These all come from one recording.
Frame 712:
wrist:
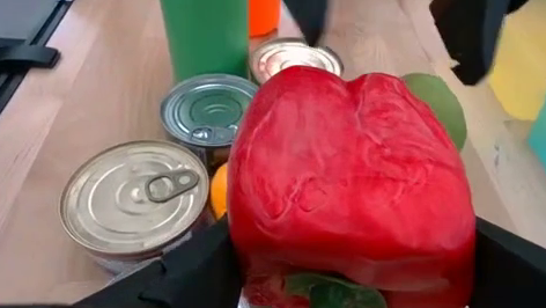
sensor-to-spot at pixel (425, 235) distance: 7.7 centimeters.
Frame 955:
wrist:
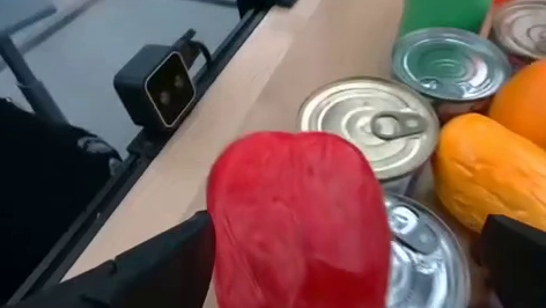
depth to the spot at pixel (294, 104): 30.1 centimeters.
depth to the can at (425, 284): 16.7 centimeters.
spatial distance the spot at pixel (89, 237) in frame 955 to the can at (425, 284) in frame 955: 19.9 centimeters.
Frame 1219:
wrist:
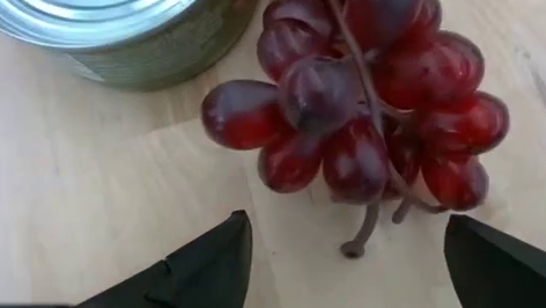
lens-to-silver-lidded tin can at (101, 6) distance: 10.9 centimeters.
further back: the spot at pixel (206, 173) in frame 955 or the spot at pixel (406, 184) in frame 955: The spot at pixel (206, 173) in frame 955.
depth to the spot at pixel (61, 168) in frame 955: 55.4 centimeters.
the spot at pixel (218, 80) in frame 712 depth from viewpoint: 32.7 centimeters.
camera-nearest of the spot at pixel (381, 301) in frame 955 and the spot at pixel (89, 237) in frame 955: The spot at pixel (381, 301) in frame 955.
